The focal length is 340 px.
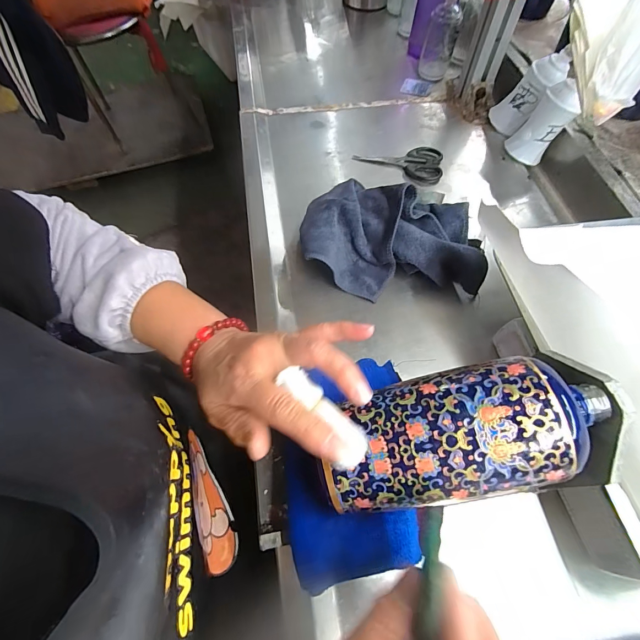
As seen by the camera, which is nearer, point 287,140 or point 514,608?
point 514,608

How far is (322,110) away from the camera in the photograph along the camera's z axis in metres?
0.592

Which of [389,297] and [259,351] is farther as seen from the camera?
[389,297]

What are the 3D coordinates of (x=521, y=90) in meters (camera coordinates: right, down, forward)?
(0.310, -0.352, 0.524)

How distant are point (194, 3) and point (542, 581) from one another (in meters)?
2.182

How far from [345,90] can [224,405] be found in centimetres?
66.9

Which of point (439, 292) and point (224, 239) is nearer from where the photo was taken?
point (439, 292)

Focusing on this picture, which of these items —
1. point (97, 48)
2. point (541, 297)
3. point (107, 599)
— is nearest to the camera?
point (107, 599)

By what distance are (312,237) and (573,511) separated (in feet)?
1.195

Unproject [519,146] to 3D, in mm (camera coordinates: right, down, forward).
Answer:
(307, -268, 526)

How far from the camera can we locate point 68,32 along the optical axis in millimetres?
1124

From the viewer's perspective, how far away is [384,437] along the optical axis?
0.215m

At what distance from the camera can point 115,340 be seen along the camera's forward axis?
0.298 m

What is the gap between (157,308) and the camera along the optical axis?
0.285 metres

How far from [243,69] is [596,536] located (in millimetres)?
816

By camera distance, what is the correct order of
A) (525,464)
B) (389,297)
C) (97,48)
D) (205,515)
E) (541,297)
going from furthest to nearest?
(97,48), (389,297), (205,515), (541,297), (525,464)

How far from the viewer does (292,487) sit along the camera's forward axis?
0.963ft

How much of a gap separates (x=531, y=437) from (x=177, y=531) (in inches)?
8.90

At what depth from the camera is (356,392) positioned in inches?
8.41

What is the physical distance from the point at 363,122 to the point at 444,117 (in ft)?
0.469

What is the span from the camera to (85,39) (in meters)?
1.149

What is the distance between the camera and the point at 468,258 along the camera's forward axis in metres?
0.379

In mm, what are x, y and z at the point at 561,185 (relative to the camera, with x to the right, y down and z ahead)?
(400, -223, 565)
